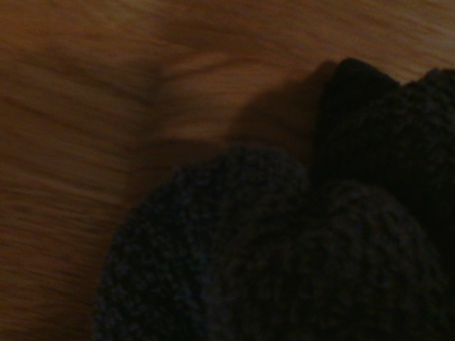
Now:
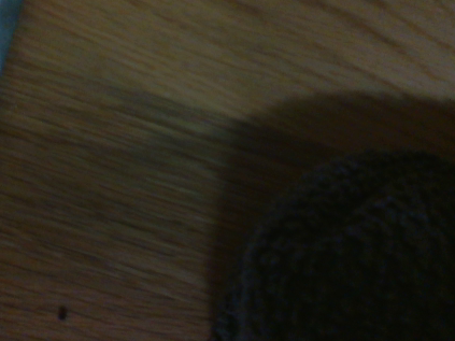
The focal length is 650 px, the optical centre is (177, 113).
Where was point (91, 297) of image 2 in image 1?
out of view
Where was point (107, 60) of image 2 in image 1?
out of view
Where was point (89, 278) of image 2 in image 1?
out of view
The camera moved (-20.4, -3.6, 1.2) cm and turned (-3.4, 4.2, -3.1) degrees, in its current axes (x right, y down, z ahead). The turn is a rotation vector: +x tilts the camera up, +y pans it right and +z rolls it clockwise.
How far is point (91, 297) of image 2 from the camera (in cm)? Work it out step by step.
In image 1: out of view, so can't triangulate
Estimated depth ≈ 16.8 cm
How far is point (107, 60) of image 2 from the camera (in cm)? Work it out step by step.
In image 1: out of view, so can't triangulate
Estimated depth ≈ 17.2 cm
